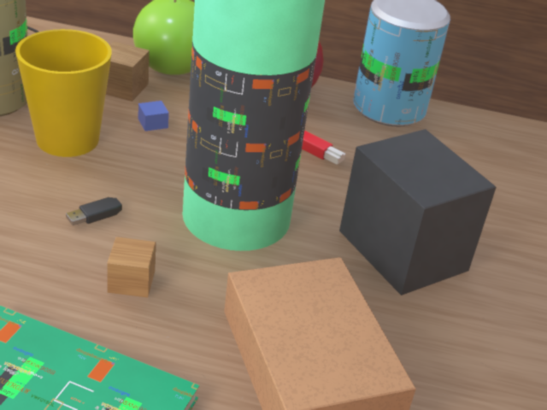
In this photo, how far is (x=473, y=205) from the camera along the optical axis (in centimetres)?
63.1

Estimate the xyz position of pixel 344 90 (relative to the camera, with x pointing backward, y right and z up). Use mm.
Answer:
(-890, 73, 117)

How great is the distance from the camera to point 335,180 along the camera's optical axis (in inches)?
29.97

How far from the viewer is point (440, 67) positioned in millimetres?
1133

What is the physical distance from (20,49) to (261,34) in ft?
0.81

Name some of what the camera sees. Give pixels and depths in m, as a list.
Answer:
- can [400,60]: 0.797 m
- cube [131,266]: 0.603 m

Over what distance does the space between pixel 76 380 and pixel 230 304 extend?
0.385ft

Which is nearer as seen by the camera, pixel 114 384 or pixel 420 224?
pixel 114 384

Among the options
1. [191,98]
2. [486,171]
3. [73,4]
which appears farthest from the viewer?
[73,4]

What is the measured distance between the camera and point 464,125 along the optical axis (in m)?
0.86

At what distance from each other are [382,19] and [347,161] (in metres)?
0.13

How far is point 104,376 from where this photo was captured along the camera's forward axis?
1.781 ft

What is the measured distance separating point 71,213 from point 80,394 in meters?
0.19

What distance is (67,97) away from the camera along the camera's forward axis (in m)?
0.70

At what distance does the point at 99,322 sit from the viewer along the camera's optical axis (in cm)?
59.6

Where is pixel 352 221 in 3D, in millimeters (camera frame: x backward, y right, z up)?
(-683, 62, -13)

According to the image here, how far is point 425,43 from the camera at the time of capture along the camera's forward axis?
788mm

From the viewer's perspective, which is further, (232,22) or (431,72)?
(431,72)
